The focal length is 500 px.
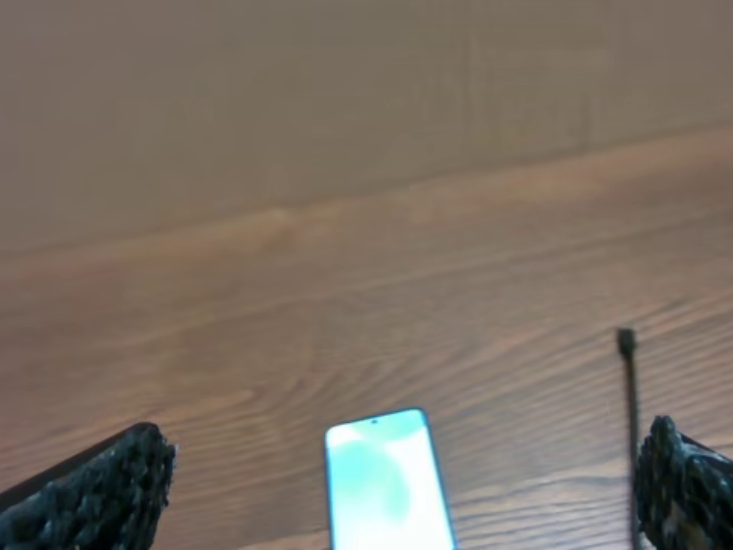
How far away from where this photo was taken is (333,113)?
539 mm

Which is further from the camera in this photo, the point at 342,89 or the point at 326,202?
the point at 326,202

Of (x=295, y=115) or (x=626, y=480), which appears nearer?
(x=626, y=480)

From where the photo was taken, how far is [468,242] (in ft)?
1.644

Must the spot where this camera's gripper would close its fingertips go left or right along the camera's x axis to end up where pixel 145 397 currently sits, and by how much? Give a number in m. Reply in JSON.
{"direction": "left", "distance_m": 0.189}

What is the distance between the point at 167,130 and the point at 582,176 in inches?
18.00

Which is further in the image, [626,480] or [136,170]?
[136,170]

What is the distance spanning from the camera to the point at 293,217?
580 millimetres

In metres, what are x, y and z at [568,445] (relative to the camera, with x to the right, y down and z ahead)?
(0.141, 0.118, 0.333)

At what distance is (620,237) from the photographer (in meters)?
0.470

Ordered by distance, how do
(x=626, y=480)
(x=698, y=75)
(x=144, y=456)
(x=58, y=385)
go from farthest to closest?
1. (x=698, y=75)
2. (x=58, y=385)
3. (x=626, y=480)
4. (x=144, y=456)

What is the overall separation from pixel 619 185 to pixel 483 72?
19.6cm

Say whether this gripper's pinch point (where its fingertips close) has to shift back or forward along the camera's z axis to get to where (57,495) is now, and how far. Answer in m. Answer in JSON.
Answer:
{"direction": "back", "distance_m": 0.023}

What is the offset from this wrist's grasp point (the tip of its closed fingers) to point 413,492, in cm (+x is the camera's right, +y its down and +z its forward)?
(2.3, 10.8, 22.6)

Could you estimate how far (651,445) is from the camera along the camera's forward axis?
3.65 inches

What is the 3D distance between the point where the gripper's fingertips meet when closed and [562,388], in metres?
0.309

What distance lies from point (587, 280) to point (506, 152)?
0.712 ft

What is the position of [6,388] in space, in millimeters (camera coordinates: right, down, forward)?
(-314, 100, 461)

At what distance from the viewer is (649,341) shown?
1.245 ft

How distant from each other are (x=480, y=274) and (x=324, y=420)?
19.8 centimetres

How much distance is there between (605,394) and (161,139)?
0.491m

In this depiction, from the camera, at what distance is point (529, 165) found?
1.920 feet

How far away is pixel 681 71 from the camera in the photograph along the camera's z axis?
0.540 m

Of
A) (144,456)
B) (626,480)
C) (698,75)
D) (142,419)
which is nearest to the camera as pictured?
(144,456)

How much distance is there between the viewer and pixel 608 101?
55.7cm

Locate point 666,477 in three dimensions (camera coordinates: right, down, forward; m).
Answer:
(0.054, 0.037, 0.084)
